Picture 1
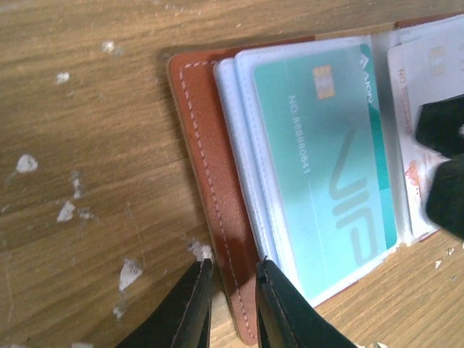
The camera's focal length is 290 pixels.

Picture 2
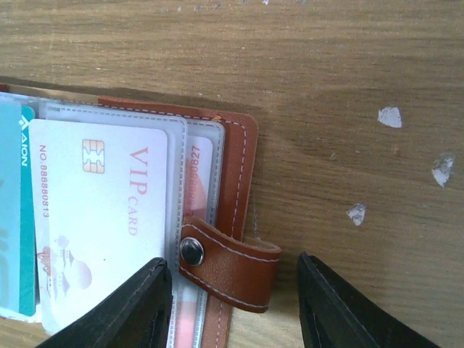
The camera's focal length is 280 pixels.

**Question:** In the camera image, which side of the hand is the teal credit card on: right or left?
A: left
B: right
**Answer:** A: left

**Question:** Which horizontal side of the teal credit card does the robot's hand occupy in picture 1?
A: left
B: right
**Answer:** A: left

